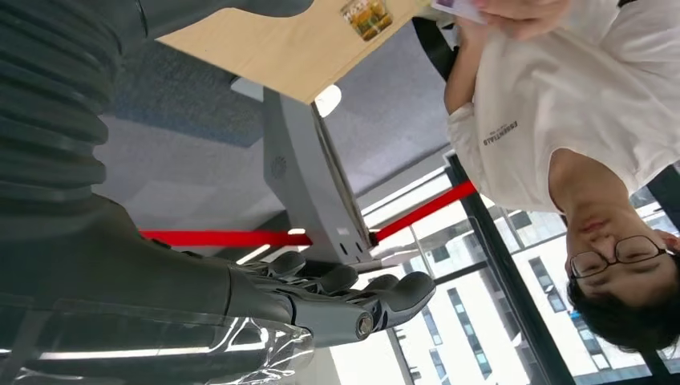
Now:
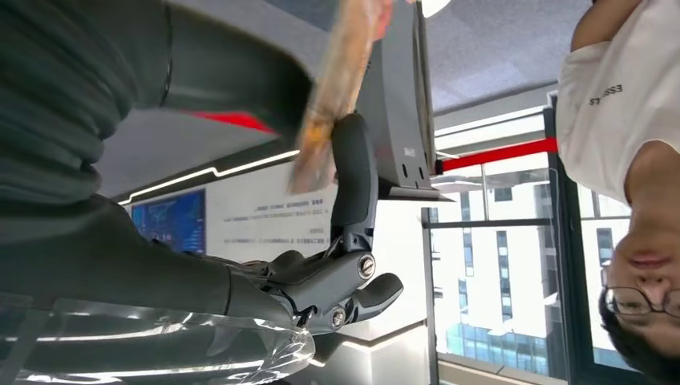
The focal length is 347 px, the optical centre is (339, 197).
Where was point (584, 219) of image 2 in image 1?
[513, 253]
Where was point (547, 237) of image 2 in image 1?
[491, 281]
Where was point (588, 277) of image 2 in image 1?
[539, 307]
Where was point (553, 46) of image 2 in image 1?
[432, 118]
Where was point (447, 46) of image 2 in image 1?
[350, 137]
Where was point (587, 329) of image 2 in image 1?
[559, 359]
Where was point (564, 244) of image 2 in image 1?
[506, 281]
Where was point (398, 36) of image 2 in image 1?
[304, 136]
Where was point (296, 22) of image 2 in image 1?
[208, 145]
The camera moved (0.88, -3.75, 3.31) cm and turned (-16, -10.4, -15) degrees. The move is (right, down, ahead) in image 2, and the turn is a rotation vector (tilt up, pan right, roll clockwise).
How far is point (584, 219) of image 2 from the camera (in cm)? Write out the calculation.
Same point in image 1: (513, 253)
Lens distortion: small
Corrected for the turn = (513, 253) rotated by (16, 10.4, 15) degrees = (584, 213)
Disparity in y = 213 - 219 = -6 px, too small to triangulate
Estimated depth ≈ 291.3 cm
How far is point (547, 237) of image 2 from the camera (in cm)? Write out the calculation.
Same point in image 1: (491, 281)
Lens distortion: small
Corrected for the turn = (491, 281) rotated by (16, 10.4, 15) degrees = (547, 233)
Disparity in y = 233 - 237 = -4 px, too small to triangulate
Estimated depth ≈ 325.4 cm
